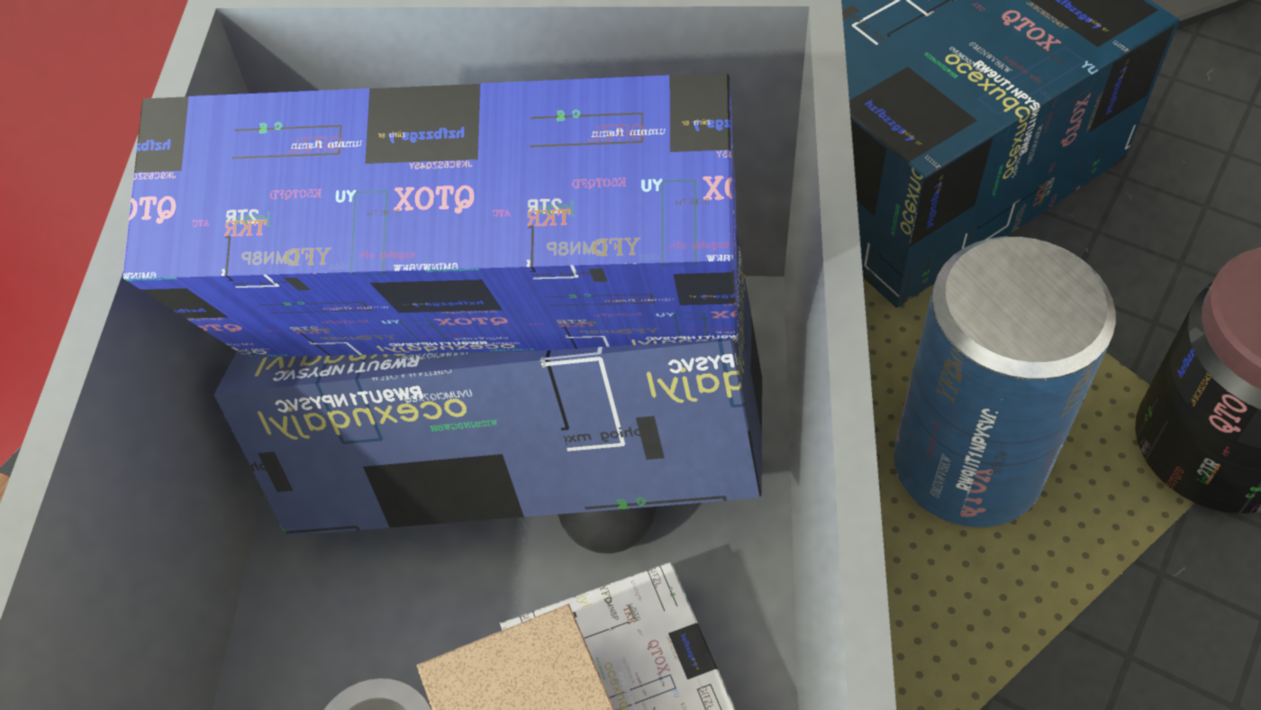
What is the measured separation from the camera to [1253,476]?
0.516 meters

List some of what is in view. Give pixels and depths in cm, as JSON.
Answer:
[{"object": "box", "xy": [442, 216], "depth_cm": 37.5}]

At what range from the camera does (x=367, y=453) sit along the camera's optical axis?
49.3cm

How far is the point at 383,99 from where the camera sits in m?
0.386

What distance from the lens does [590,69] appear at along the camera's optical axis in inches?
20.64

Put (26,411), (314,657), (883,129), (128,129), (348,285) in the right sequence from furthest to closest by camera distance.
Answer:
(128,129) > (26,411) > (883,129) > (314,657) > (348,285)

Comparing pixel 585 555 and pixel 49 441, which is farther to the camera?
pixel 585 555

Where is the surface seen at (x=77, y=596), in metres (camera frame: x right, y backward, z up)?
(-0.174, -0.400, -0.076)

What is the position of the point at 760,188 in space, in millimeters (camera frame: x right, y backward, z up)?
(59, -578, 76)

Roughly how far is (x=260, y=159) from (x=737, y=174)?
24.6 centimetres

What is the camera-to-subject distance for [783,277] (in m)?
0.628

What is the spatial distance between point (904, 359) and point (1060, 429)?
0.120m

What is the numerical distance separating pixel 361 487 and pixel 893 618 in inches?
8.83

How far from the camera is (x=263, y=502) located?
56.7 cm

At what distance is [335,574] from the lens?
545 mm

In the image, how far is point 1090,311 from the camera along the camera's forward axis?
46.2cm

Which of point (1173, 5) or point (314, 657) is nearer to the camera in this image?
point (314, 657)

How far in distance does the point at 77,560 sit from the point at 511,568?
0.191m
